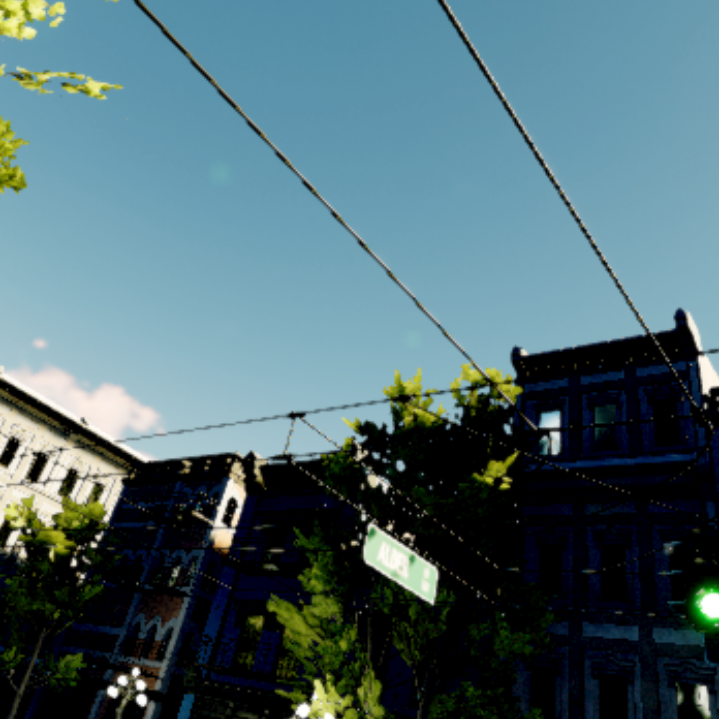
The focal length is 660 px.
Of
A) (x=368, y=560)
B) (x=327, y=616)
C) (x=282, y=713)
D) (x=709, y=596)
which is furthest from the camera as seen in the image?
(x=282, y=713)

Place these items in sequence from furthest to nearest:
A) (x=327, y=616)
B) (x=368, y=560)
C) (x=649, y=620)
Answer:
1. (x=649, y=620)
2. (x=327, y=616)
3. (x=368, y=560)

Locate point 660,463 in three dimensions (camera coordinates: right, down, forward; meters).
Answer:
(7.48, 2.42, 17.47)

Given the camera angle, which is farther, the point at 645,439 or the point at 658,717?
the point at 645,439

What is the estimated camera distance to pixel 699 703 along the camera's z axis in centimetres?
1509

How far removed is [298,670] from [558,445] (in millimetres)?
10124

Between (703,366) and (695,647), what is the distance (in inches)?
282

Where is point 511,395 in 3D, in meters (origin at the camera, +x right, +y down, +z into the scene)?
(3.67, 0.73, 16.67)

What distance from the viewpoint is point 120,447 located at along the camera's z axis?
34.6 meters

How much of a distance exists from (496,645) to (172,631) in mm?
15304

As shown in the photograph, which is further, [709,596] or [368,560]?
[368,560]

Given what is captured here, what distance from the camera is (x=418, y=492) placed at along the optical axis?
15490 millimetres

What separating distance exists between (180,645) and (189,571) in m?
2.67

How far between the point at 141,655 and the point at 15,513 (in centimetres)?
720

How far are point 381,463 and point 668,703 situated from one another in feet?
25.4

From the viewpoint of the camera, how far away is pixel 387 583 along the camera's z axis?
48.4ft

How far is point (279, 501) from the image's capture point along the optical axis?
82.3 ft

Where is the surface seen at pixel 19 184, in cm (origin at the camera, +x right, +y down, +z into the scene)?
(-373, -194, 686)

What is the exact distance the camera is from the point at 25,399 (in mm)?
31155

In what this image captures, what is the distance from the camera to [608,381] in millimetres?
19695

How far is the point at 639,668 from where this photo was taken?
16013 millimetres

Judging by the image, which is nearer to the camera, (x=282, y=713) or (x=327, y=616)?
(x=327, y=616)

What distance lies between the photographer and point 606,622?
1669 cm
